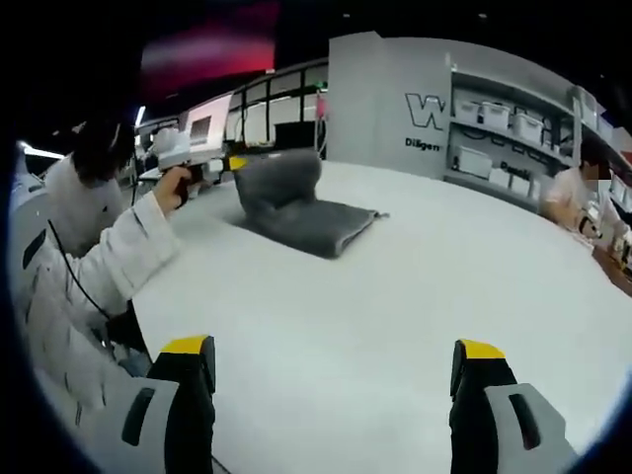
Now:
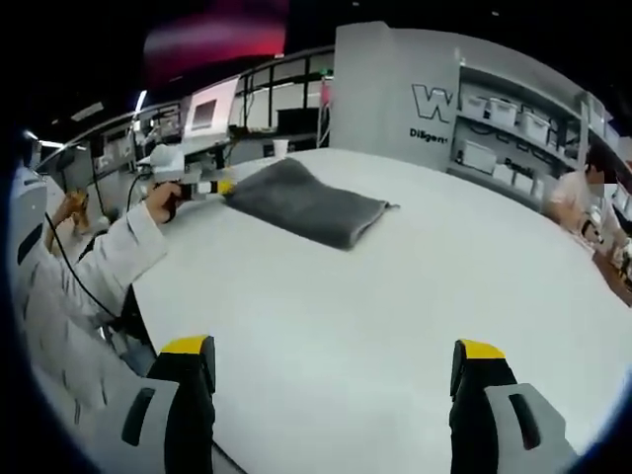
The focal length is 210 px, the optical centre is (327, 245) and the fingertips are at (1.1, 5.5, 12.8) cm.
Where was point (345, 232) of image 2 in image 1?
[331, 242]
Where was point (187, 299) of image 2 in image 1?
[185, 307]
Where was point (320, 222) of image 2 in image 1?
[309, 233]
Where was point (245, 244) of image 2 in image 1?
[239, 255]
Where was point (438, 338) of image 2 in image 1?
[436, 341]
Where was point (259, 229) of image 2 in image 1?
[253, 242]
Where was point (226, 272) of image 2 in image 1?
[221, 281]
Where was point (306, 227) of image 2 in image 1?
[296, 239]
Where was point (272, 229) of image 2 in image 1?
[265, 241]
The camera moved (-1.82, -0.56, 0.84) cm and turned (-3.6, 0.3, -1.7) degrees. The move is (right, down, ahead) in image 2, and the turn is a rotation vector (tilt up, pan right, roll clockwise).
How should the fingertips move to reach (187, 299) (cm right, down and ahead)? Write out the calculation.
In image 1: (185, 307)
Lens distortion: too large to triangulate
Estimated depth: about 20.5 cm
Right of the camera: about -16.9 cm
Down from the camera: about 6.5 cm
From the fingertips = (right, down, depth) - fingertips = (-16.9, 6.5, 20.5) - (1.1, 5.5, 12.8) = (-18.0, 1.0, 7.7) cm
Between the fingers? no
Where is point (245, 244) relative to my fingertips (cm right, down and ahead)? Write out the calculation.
In image 1: (239, 255)
Lens distortion: small
With the camera's turn undone = (239, 255) rotated by (3.6, -0.3, 1.7) degrees = (238, 239)
Disparity in x = 238 - 245 = -7 px, too small to triangulate
Estimated depth: about 30.9 cm
Right of the camera: about -12.8 cm
Down from the camera: about -0.2 cm
From the fingertips = (right, down, depth) - fingertips = (-12.8, -0.2, 30.9) - (1.1, 5.5, 12.8) = (-13.9, -5.7, 18.1) cm
Between the fingers? no
